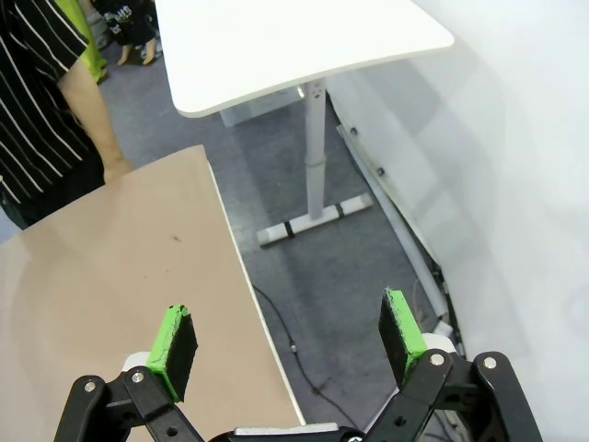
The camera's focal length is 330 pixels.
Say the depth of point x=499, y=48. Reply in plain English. 58 centimeters or so.
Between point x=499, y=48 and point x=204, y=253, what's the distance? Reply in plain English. roughly 74 centimeters
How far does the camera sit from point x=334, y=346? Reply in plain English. I'd say 121 centimeters.
